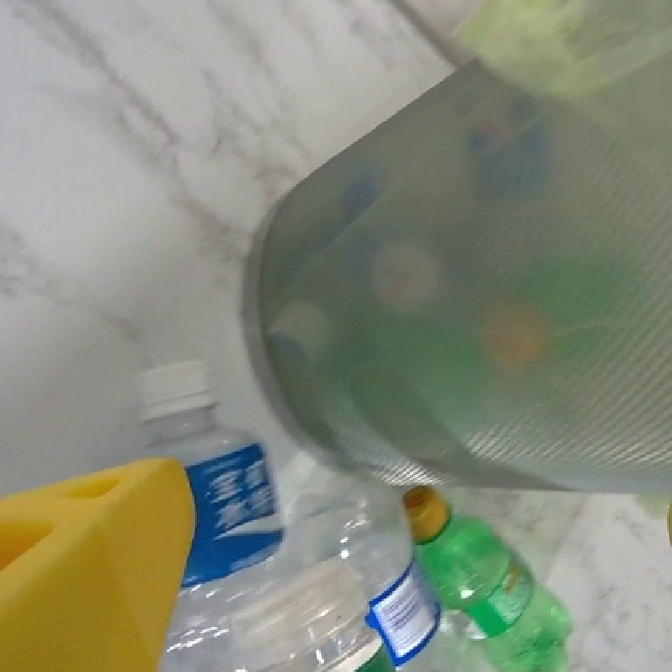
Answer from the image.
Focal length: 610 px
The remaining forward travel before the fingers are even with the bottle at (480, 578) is 164 millimetres.
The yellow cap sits 275 millimetres from the gripper's fingertips.
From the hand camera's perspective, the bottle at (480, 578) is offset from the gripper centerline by 246 millimetres down.
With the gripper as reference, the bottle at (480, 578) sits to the right.
